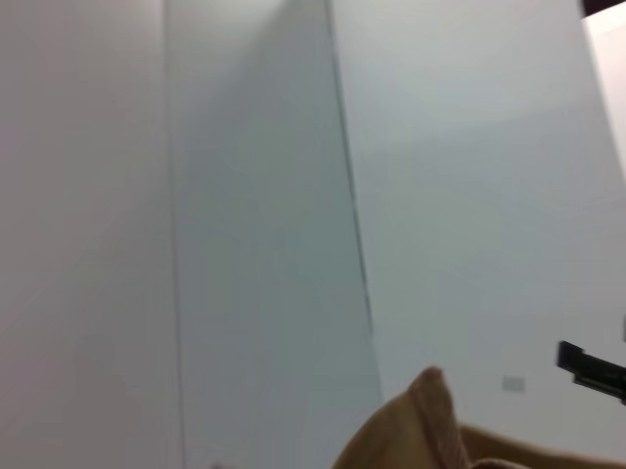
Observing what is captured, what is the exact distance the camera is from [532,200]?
0.948m

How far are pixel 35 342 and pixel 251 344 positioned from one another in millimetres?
304

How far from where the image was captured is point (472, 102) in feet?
3.363

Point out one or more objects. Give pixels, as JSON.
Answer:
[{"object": "bag", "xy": [431, 430]}]

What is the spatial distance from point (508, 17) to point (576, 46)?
12.8 centimetres

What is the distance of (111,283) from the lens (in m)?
0.537

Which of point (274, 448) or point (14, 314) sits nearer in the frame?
point (14, 314)

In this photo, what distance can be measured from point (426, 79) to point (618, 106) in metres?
1.685

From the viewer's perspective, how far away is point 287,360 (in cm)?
77.3

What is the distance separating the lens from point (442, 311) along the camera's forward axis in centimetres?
99.2

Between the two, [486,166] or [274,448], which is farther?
[486,166]

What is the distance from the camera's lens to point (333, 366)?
88.0 centimetres

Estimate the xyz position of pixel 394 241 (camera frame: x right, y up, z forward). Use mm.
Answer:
(157, -9, 1058)

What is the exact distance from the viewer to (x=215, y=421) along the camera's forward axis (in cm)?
60.9

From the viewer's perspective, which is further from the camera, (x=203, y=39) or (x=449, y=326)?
(x=449, y=326)

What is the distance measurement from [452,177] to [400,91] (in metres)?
0.200

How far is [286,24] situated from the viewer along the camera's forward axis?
3.514 feet

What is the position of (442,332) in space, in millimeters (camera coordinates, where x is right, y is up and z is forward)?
(225, -158, 986)
